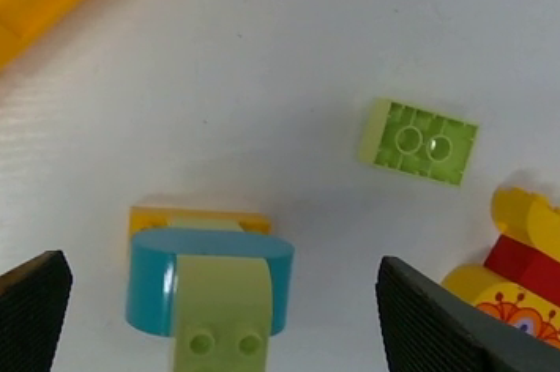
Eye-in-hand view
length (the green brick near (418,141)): 0.051 m
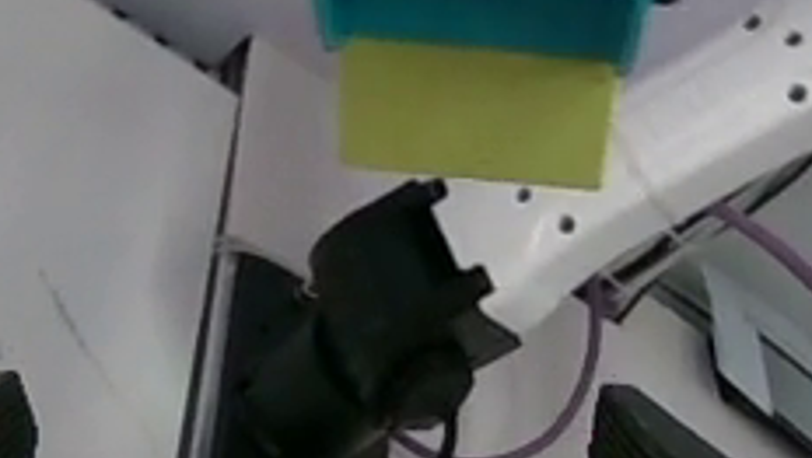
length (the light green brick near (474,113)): 0.032 m
